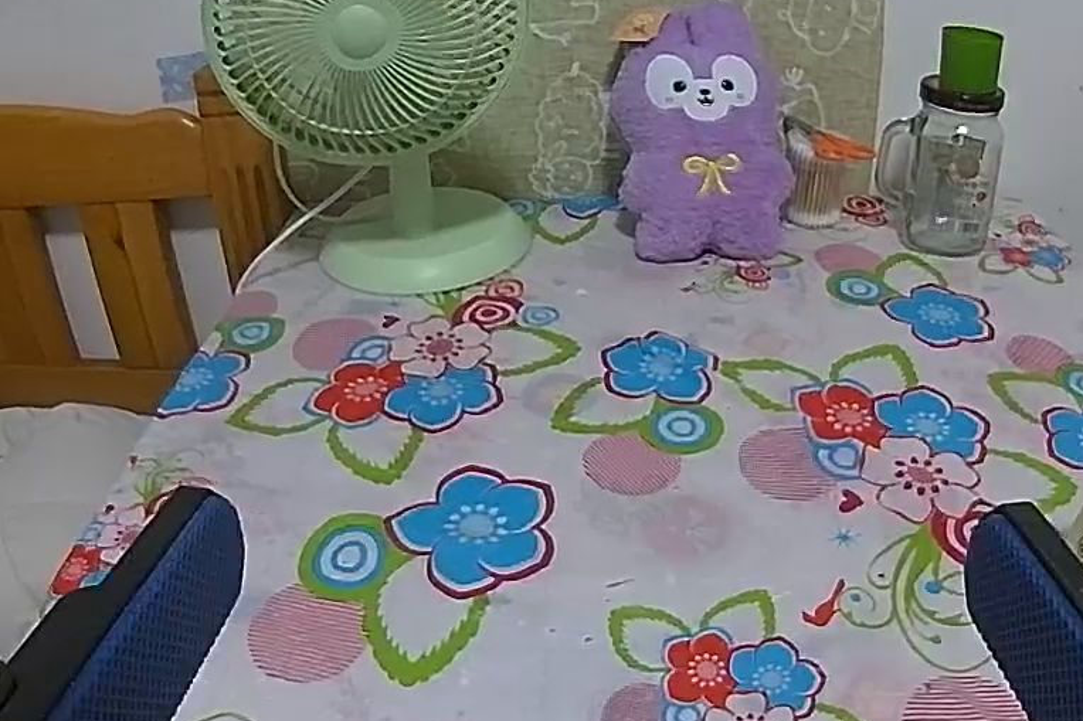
If the robot picked up the purple plush toy, would it need to carry it left or right to reach the green lid?
right

For grasp planning: is the width of the purple plush toy less than 0.2 m?
yes

